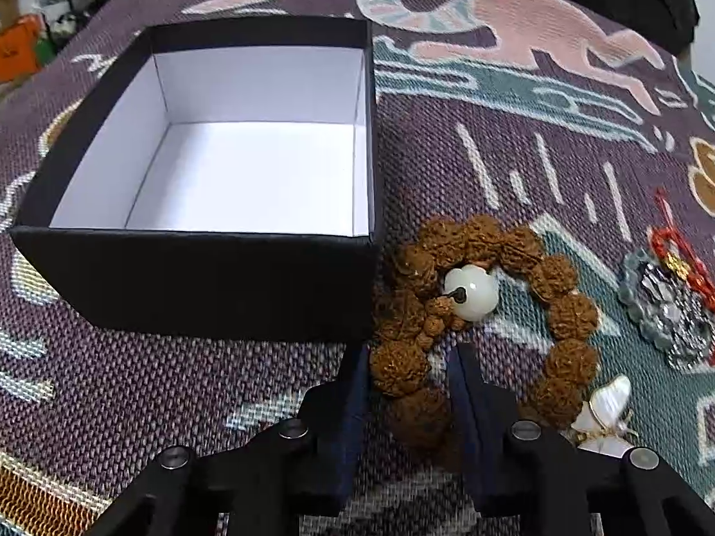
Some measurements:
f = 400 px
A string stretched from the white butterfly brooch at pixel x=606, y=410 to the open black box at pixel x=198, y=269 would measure 5.6 in.
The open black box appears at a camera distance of 3.4 in.
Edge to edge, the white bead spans 0.7 in.
